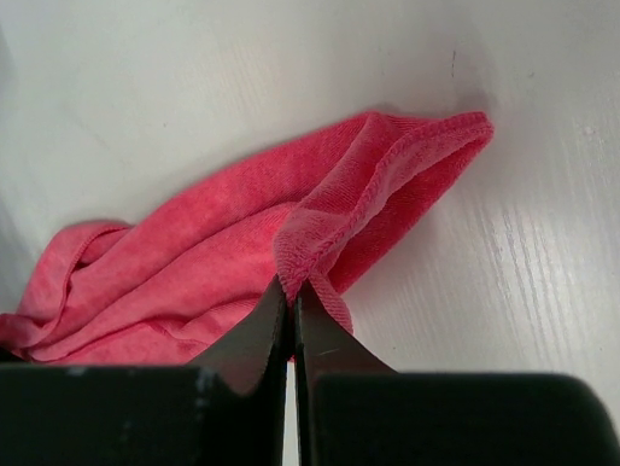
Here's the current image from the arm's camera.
* **more remote of the surface at (591, 15) and the surface at (152, 62):** surface at (152, 62)
* **real distance the surface at (199, 203) to the surface at (122, 182) (m):** 0.088
* **the surface at (316, 139) distance to camera (m):** 0.248
* **the surface at (122, 182) distance from lens (m):** 0.348
* **viewer distance to the surface at (199, 203) (m):** 0.298
* **the surface at (370, 296) depth (m):** 0.268
